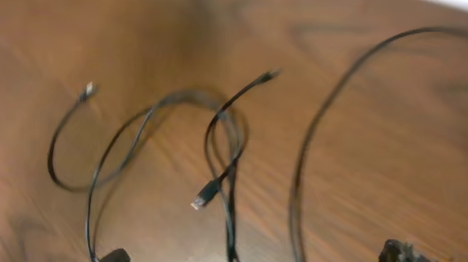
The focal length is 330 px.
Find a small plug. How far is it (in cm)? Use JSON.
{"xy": [206, 194], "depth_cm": 41.9}
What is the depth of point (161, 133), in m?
0.469
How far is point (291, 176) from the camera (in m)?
0.393
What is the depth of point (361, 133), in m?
0.380
